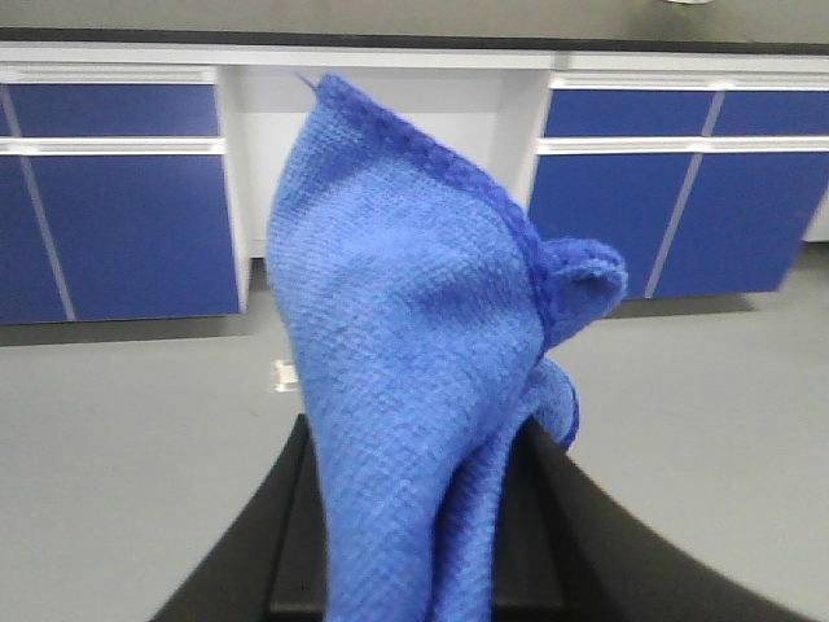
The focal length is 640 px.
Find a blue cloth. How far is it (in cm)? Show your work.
Pixel: (424, 301)
Opposite edges: (329, 589), (476, 167)
Size in pixels = sqrt((476 - 329)^2 + (589 - 167)^2) = 447 px
Actual size ≈ 6.6 cm
Depth = focal length * actual size / size in pixels = 640 * 6.6 / 447 = 9.4 cm
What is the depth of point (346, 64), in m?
1.247
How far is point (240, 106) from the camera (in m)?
1.520
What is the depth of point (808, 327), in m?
1.844
